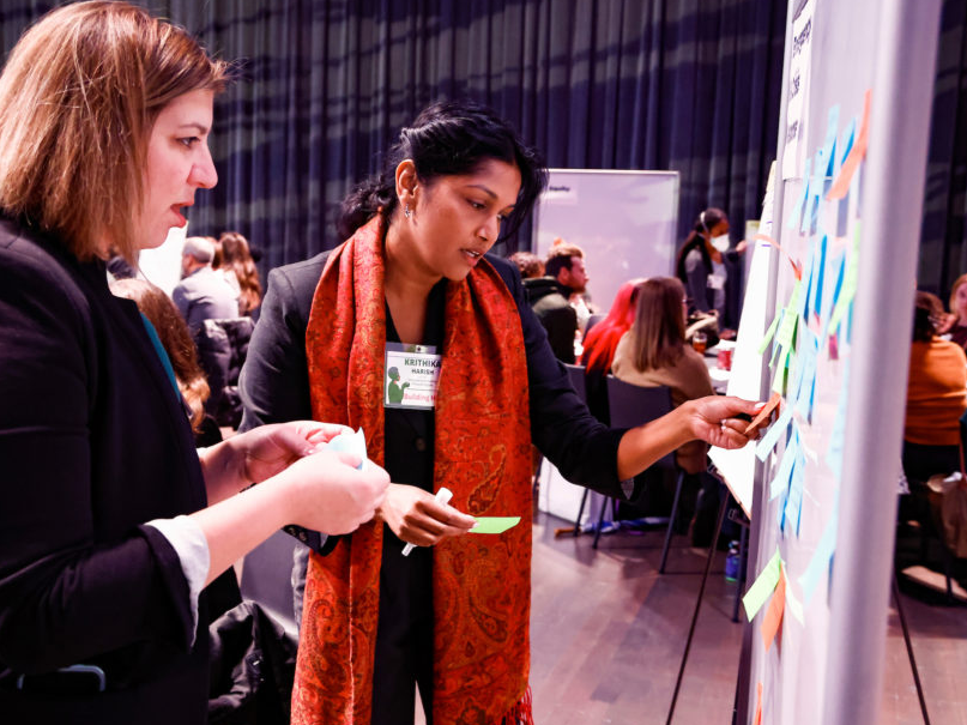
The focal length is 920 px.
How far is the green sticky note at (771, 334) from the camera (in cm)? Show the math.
Opposite edges: (782, 310), (760, 353)
Actual span ≈ 7.0 cm
Span in the image = √((782 - 760)² + (353 - 310)²) = 48 px
Depth = focal length · actual span / span in the image = 920 · 7.0 / 48 = 134.2 cm
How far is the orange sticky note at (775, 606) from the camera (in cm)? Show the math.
Opposite edges: (781, 571), (768, 649)
Actual span ≈ 9.2 cm
Span in the image = √((781 - 768)² + (649 - 571)²) = 79 px
Depth = focal length · actual span / span in the image = 920 · 9.2 / 79 = 107.1 cm
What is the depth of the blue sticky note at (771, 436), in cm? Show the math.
Opposite edges: (790, 406), (758, 459)
Actual span ≈ 7.3 cm
Span in the image = √((790 - 758)² + (459 - 406)²) = 62 px
Depth = focal length · actual span / span in the image = 920 · 7.3 / 62 = 108.3 cm
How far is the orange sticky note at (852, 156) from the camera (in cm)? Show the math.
Opposite edges: (870, 91), (829, 202)
Actual span ≈ 9.3 cm
Span in the image = √((870 - 829)² + (202 - 91)²) = 118 px
Depth = focal length · actual span / span in the image = 920 · 9.3 / 118 = 72.5 cm
